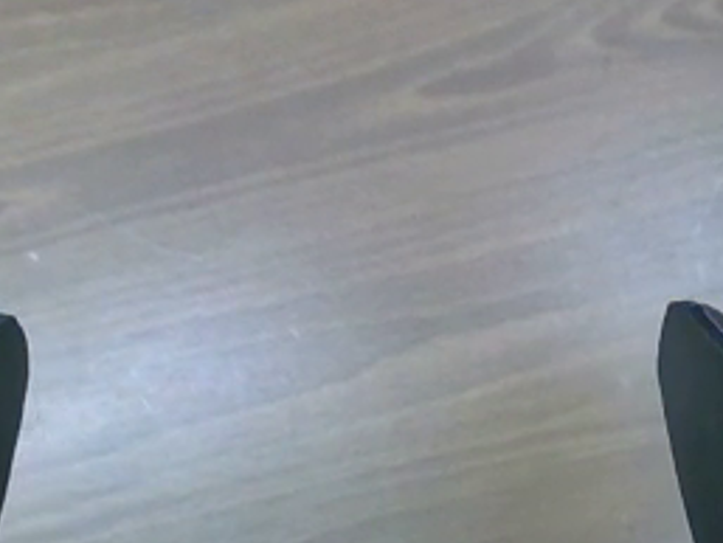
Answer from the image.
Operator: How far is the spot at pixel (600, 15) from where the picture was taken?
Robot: ~34.6cm
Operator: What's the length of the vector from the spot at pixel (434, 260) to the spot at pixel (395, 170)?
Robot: ~3.1cm
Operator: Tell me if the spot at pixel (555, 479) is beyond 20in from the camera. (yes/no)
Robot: No
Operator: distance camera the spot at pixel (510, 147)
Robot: ~34.8cm
